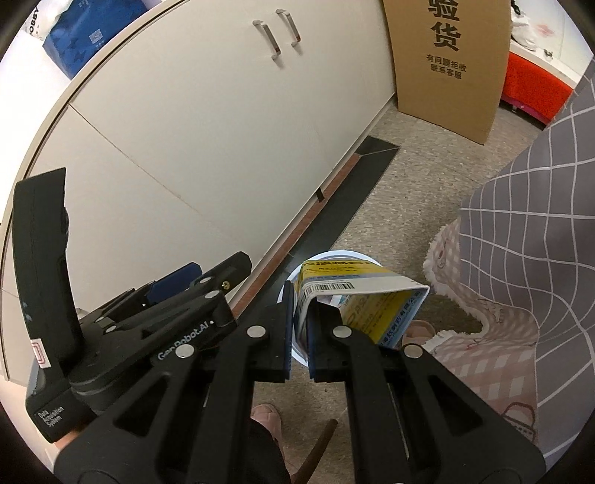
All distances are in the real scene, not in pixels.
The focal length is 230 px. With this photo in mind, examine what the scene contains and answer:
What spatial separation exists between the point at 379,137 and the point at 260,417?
111.5cm

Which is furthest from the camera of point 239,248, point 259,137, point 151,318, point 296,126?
point 239,248

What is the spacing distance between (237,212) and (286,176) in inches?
6.78

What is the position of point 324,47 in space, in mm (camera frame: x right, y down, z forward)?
(67, -474, 460)

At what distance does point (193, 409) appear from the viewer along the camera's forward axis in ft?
0.160

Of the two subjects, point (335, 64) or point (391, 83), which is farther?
point (391, 83)

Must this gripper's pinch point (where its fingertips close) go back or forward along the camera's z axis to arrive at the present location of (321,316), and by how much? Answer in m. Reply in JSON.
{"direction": "back", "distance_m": 0.038}

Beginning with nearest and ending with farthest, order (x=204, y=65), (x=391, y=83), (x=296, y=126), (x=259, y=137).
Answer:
(x=204, y=65), (x=259, y=137), (x=296, y=126), (x=391, y=83)

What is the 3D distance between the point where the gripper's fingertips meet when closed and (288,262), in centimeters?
67.2

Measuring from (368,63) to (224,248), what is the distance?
762mm

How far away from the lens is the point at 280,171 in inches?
23.63

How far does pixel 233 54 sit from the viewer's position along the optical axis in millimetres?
326

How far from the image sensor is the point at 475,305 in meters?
0.294

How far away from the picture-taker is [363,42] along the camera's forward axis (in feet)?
1.774

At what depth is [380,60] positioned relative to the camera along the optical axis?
2.140 feet

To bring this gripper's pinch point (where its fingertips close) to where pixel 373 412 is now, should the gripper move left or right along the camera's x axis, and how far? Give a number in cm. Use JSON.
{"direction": "right", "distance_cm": 1.8}

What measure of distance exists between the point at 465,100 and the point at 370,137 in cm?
44.7

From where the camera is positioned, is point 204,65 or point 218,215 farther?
point 218,215

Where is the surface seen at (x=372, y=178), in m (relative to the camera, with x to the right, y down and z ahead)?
(0.274, -0.187, 0.806)

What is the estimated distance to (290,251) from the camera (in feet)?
2.646

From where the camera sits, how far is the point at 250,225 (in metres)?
0.618

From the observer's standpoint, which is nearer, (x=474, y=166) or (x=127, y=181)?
(x=127, y=181)

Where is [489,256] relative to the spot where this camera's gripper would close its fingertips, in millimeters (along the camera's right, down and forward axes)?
(227, -4, 73)

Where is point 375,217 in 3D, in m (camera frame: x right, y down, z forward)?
(0.256, -0.039, 0.742)

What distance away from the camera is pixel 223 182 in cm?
48.1

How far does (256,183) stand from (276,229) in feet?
0.670

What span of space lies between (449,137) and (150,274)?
3.702 feet
